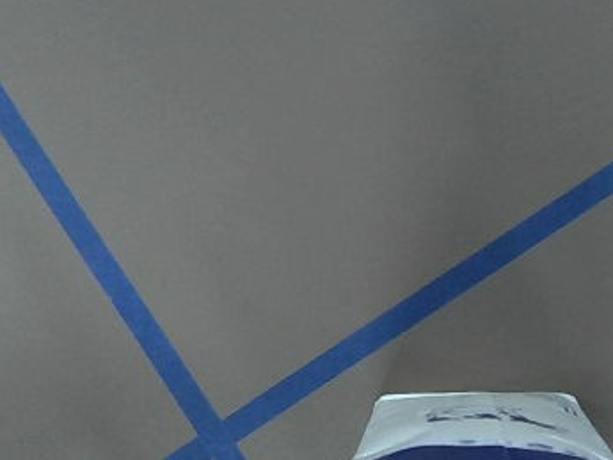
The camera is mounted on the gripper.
1. How far does the camera sit from pixel (370, 288)? Round it. Tell me briefly.
Looking through the camera, pixel (370, 288) is about 12 inches away.
2. Give the depth of pixel (221, 139) relative to the camera. Round it. Tell me briefly.
Pixel (221, 139) appears at a camera distance of 12 inches.
3. what is distance of pixel (139, 404) to the camera
Round it. Tell me briefly.
From the lens, pixel (139, 404) is about 13 inches away.
